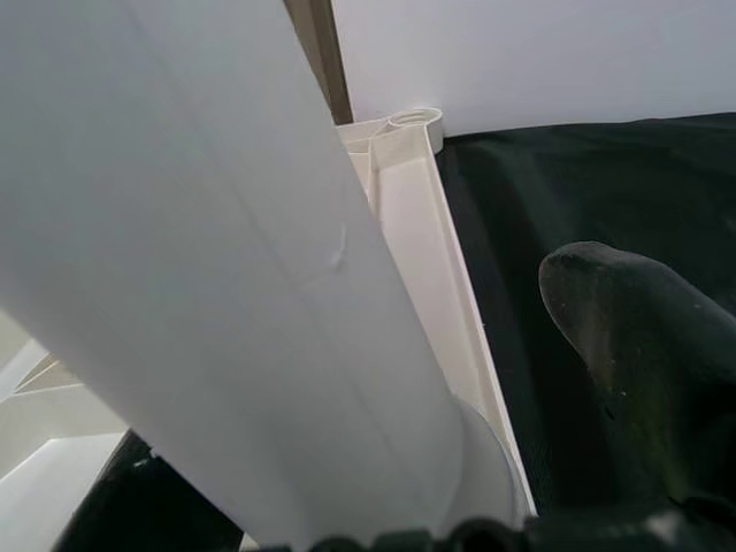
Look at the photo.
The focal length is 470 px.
The estimated distance from the surface at column 273, row 127 to the white table leg at column 207, row 231 is 2 centimetres.
Relative to the camera, the white table leg at column 207, row 231 sits at a depth of 6 centimetres.
Measured from the camera, the surface at column 194, row 86 is 6 centimetres away.
